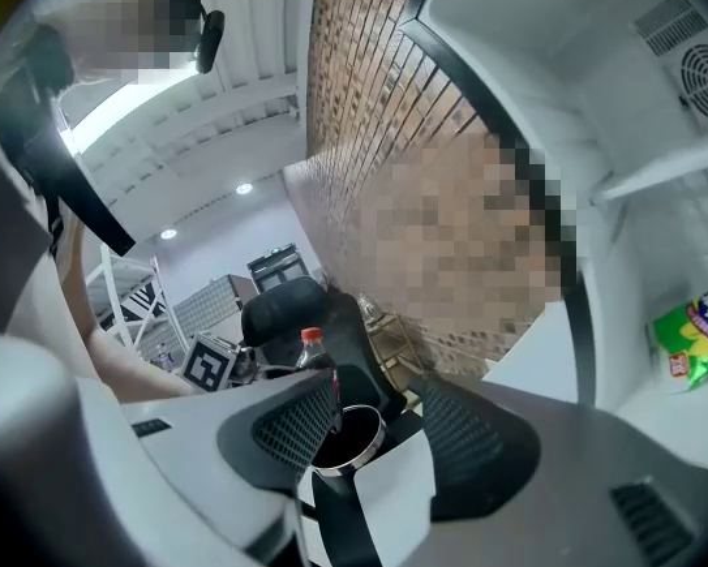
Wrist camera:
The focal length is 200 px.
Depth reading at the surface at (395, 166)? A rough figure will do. 72 centimeters.
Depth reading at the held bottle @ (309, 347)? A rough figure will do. 28 centimeters.
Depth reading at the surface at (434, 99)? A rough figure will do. 39 centimeters.
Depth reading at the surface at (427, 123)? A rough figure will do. 47 centimeters.
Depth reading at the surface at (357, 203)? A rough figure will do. 125 centimeters.
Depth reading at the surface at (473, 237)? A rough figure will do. 54 centimeters.
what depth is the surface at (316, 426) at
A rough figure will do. 8 centimeters.
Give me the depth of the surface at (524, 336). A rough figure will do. 33 centimeters.
